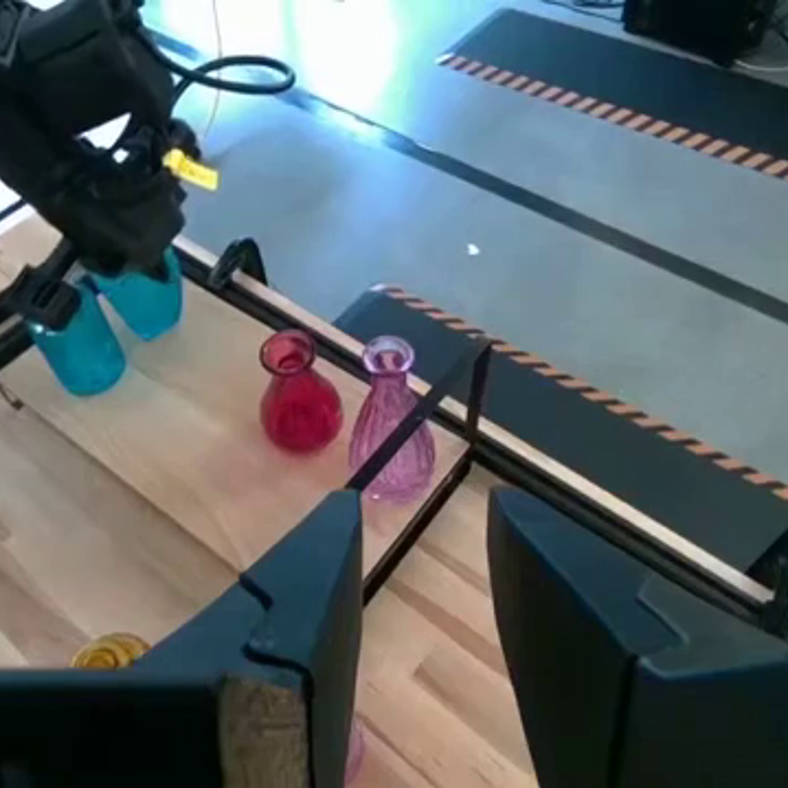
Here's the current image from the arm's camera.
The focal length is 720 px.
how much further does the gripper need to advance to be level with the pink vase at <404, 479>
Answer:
15.5 in
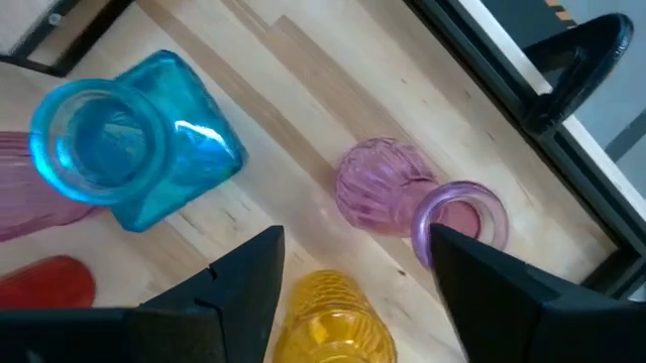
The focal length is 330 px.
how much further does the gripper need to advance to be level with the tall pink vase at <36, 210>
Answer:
2.3 in
